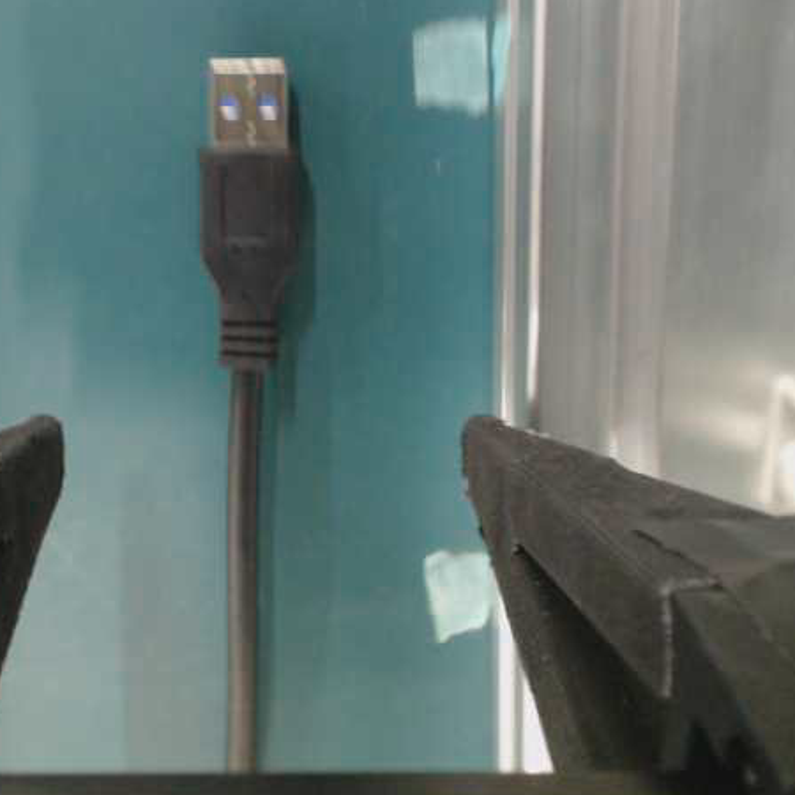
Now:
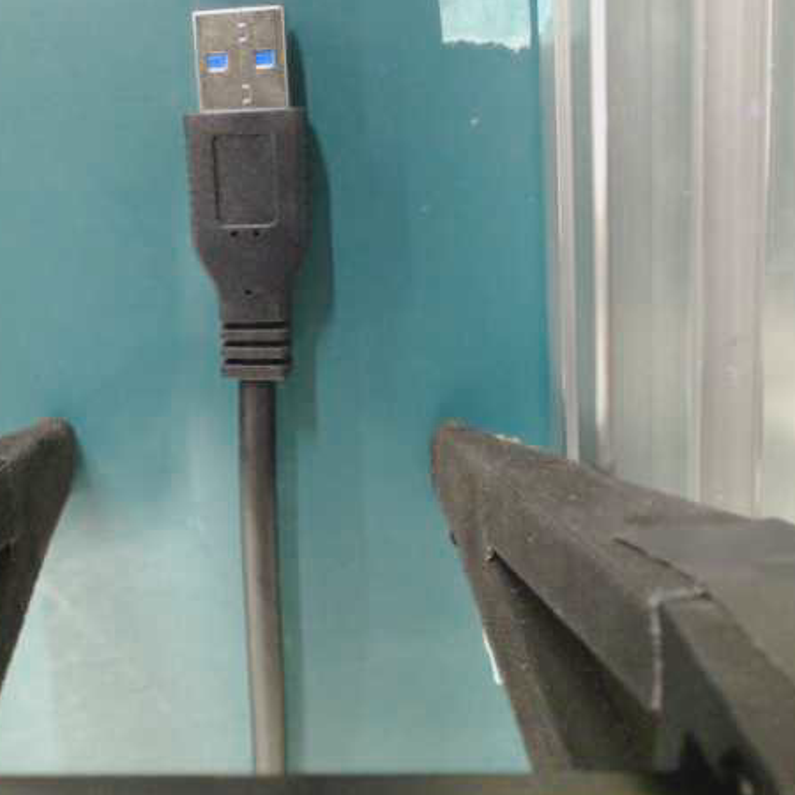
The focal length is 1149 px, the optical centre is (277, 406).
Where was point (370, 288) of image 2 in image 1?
[345, 298]
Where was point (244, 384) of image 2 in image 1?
[236, 373]
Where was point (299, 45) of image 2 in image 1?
[297, 97]
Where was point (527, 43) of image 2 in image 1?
[484, 103]
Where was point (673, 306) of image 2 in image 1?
[592, 323]
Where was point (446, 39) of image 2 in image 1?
[418, 97]
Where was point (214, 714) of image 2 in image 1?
[192, 659]
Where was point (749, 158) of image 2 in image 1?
[656, 207]
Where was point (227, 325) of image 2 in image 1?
[224, 322]
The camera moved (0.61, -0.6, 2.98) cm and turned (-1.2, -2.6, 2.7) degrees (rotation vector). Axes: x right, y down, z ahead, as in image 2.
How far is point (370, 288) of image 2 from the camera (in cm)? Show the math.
Match in image 1: (345, 298)
Lens distortion: small
Without the rotation = (345, 298) rotated by (1.2, 2.6, -2.7) degrees = (392, 269)
Disparity in x = 392 - 370 = 22 px
Pixels from centre = 392 - 277 = 115 px
Depth = (focal length * move right - pixels from centre * move ahead) / disparity = (1149 * 0.61 - 115 * 2.98) / 22 = (700.89 - 342.7) / 22 = 358.19 / 22 = 16.3 cm
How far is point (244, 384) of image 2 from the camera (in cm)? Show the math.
Match in image 1: (236, 373)
Lens distortion: small
Without the rotation = (236, 373) rotated by (1.2, 2.6, -2.7) degrees = (286, 350)
Disparity in x = 286 - 244 = 42 px
Pixels from centre = 286 - 277 = 9 px
Depth = (focal length * move right - pixels from centre * move ahead) / disparity = (1149 * 0.61 - 9 * 2.98) / 42 = (700.89 - 26.82) / 42 = 674.07 / 42 = 16.0 cm
